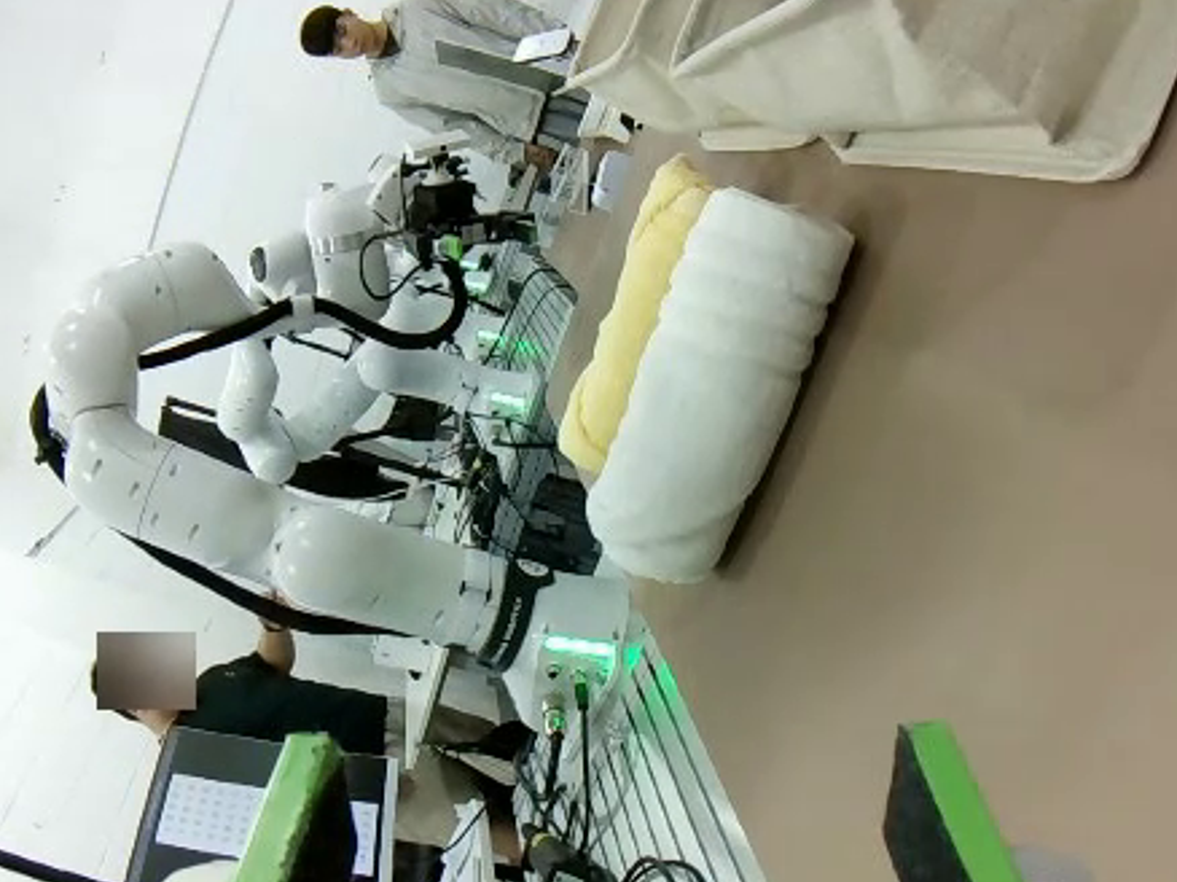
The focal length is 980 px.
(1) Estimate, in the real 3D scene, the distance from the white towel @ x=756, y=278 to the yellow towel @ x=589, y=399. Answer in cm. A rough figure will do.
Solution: 21 cm.
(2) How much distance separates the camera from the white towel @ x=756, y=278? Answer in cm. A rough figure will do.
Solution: 48 cm.
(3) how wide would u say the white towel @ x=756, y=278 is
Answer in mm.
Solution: 82 mm.
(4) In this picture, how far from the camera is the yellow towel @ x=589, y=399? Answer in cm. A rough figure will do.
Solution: 66 cm.
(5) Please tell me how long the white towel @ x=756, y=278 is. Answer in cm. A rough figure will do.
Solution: 21 cm.
